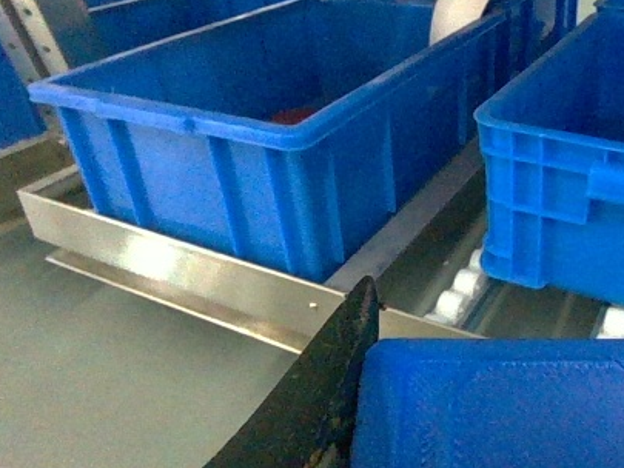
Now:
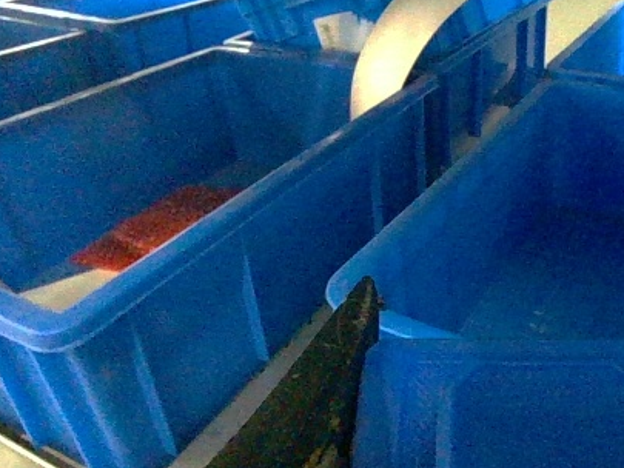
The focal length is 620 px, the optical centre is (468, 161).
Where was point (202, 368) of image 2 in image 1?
[359, 200]
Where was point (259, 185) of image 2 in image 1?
[395, 68]
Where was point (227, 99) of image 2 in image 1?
[317, 39]
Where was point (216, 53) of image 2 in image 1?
[308, 0]
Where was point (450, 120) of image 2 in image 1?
[510, 54]
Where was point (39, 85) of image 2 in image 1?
[151, 31]
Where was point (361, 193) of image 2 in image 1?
[453, 95]
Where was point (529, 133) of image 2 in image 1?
[585, 49]
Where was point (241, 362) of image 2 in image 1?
[379, 206]
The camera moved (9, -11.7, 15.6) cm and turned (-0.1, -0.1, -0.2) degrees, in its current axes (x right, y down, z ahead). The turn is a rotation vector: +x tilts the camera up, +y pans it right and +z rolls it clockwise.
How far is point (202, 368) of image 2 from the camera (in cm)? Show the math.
Same point in image 1: (359, 200)
Lens distortion: small
Corrected for the turn = (359, 200) rotated by (0.1, 0.1, 0.2) degrees = (360, 199)
Shift in y = 199 - 368 = -169 px
Pixels from centre = 199 - 161 = 38 px
Depth = (focal length * move down - pixels from centre * move ahead) / shift = (620 * (-11.7) - 38 * 15.6) / (-169) = (-7254 - 592.8) / (-169) = -7846.8 / (-169) = 46.4 cm
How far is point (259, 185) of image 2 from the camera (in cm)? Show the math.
Same point in image 1: (395, 68)
Lens distortion: small
Corrected for the turn = (395, 68) rotated by (0.1, 0.1, 0.2) degrees = (396, 67)
Shift in x = 396 - 259 = 137 px
Pixels from centre = 396 - 468 = -72 px
Depth = (focal length * move right - pixels from centre * move ahead) / shift = (620 * 9 - (-72) * 15.6) / 137 = (5580 - (-1123.2)) / 137 = 6703.2 / 137 = 48.9 cm
